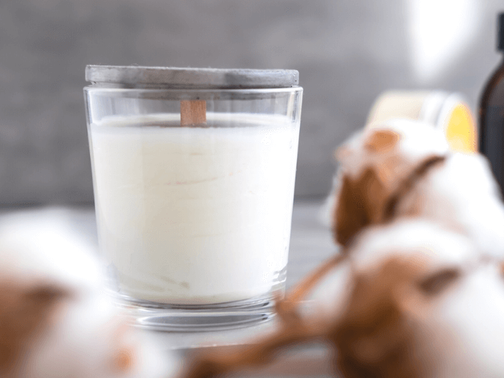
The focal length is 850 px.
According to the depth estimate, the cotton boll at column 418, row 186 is 27.3cm from the camera.
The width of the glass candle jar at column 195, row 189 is 9.2cm.
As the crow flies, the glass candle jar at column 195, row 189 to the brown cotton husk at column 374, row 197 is 6.3cm.
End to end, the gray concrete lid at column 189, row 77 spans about 7.4cm.
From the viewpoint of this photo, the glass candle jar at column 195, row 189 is 29.7cm away.
